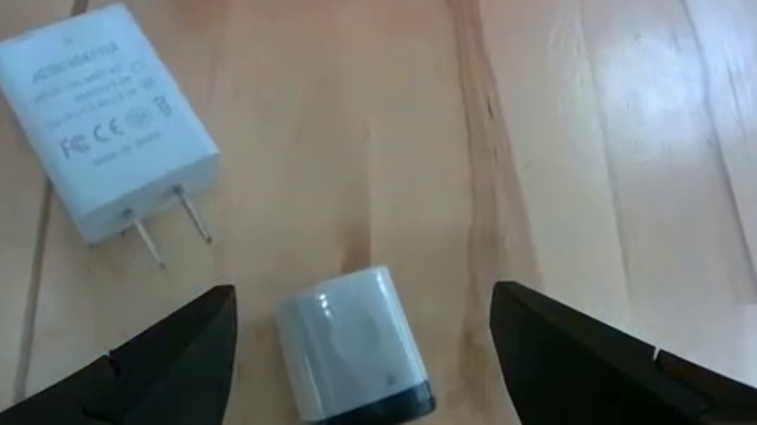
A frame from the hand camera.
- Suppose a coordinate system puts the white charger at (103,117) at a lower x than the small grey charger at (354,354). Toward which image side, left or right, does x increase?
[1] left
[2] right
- 2
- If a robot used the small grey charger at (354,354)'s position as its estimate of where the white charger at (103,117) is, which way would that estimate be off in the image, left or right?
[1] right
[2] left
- 1
